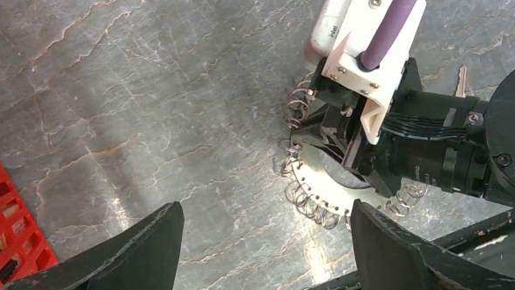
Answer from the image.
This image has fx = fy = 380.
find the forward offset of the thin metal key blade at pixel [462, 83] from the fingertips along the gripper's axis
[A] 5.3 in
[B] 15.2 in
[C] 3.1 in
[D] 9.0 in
D
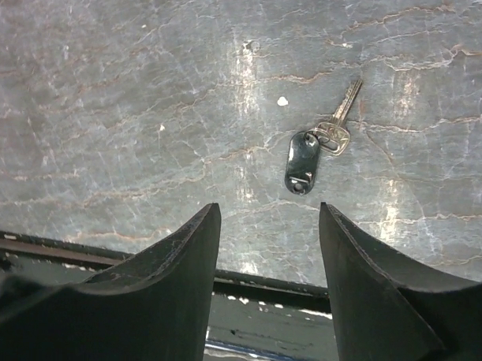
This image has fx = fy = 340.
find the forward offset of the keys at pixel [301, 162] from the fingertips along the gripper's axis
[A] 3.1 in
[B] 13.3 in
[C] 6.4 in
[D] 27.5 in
A
